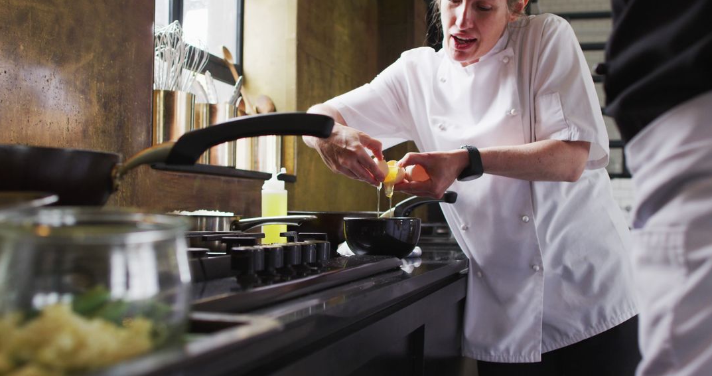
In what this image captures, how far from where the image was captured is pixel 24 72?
4.93ft

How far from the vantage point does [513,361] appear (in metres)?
1.59

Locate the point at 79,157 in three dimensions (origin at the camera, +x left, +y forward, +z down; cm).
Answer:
(33, 72, -4)

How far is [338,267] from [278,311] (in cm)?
35

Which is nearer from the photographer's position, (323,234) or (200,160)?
(323,234)

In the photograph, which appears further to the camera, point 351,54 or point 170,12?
point 351,54

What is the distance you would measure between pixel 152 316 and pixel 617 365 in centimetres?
146

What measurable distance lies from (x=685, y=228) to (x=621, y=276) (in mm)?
1003

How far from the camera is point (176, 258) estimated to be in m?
0.46

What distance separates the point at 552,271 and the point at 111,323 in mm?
1389

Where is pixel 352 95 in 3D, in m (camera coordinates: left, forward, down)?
(0.01, 1.93, -0.30)

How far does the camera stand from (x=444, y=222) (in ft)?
14.8

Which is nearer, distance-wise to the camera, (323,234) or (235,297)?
(235,297)

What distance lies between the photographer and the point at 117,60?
1800 mm

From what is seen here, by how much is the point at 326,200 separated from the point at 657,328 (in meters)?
3.15

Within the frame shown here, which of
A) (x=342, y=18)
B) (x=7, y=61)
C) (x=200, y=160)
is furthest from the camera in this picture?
(x=342, y=18)

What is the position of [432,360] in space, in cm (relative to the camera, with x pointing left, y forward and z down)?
(-17, 136, 39)

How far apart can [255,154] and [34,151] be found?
2.25 meters

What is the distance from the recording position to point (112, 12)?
69.9 inches

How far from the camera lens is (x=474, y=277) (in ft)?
5.42

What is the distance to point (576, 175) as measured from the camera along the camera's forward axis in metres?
1.52

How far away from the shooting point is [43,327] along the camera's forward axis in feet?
1.26

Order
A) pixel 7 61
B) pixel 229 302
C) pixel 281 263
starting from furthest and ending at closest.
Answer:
pixel 7 61 > pixel 281 263 > pixel 229 302
